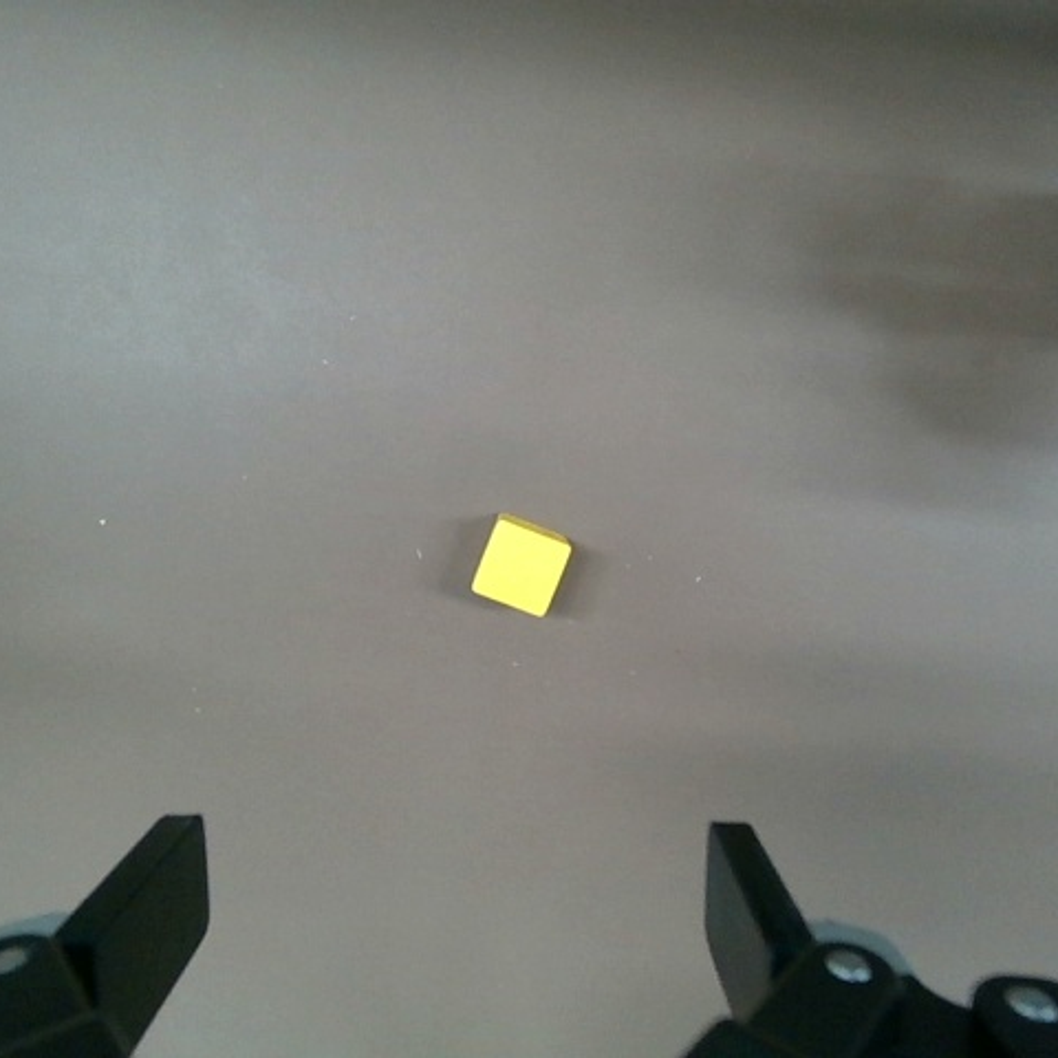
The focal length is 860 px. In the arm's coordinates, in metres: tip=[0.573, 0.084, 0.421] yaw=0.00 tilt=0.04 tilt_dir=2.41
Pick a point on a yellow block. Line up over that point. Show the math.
Yellow block: pixel (523, 560)
Spot straight below the gripper: (517, 574)
Error right in the image: about 0.004 m
Error up in the image: about 0.009 m
Image right, in the arm's axes = (cos(yaw), sin(yaw)) = (cos(0.00), sin(0.00)) = (1.000, 0.000)
Image up, in the arm's axes = (-sin(yaw), cos(yaw)) = (0.000, 1.000)
Move = error right * image right + error up * image up = 0.004 * (1.000, 0.000) + 0.009 * (0.000, 1.000) = (0.004, 0.009) m
Target = tip + move = (0.573, 0.084) + (0.004, 0.009) = (0.577, 0.093) m
Distance to move = sqrt(0.004^2 + 0.009^2) = 0.010 m
Lined up to begin with (within 0.02 m)? 0.010 < 0.02, so yes
